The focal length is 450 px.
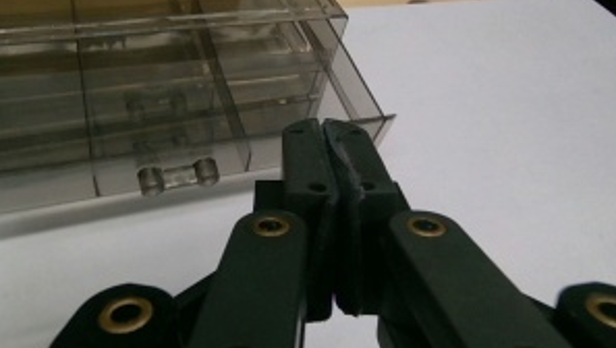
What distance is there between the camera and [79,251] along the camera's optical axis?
0.255m

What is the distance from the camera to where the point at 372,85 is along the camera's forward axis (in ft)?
1.286

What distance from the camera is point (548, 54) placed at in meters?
0.488

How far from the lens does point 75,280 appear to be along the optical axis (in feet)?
0.806

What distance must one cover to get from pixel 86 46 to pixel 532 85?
40.2 centimetres

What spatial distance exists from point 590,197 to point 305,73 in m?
0.258

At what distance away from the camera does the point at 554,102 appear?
0.438 meters

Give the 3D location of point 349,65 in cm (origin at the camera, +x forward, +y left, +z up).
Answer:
(25.4, -2.3, 6.2)

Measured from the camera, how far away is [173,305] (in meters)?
0.063

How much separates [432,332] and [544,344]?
0.53 inches

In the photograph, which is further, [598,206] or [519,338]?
[598,206]

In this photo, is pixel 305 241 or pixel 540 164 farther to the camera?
pixel 540 164

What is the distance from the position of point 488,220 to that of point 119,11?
315mm

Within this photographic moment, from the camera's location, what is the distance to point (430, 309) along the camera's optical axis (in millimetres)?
62

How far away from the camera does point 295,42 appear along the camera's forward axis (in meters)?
0.276

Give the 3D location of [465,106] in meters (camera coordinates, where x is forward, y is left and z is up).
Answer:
(0.404, -0.140, 0.060)

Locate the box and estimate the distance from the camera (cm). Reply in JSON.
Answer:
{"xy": [108, 69], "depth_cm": 23.2}
